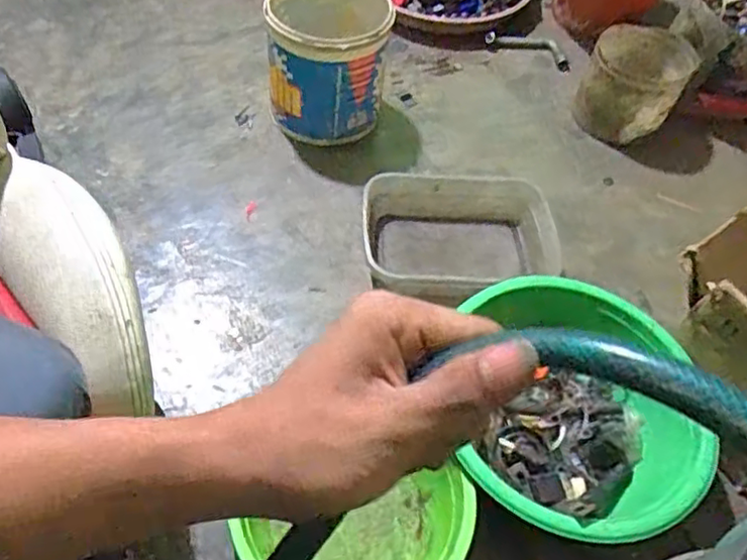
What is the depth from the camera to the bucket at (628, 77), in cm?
101.9
